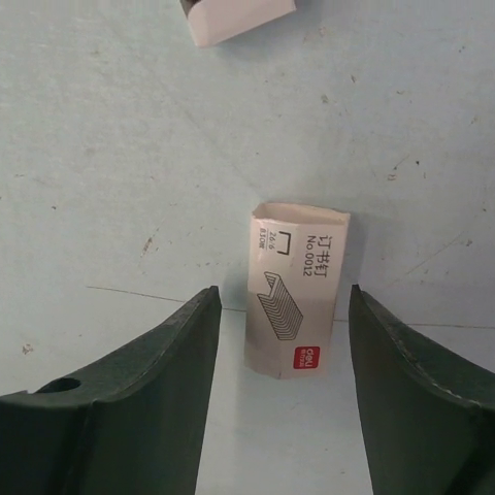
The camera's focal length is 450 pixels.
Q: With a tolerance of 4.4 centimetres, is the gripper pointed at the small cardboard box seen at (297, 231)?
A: Yes.
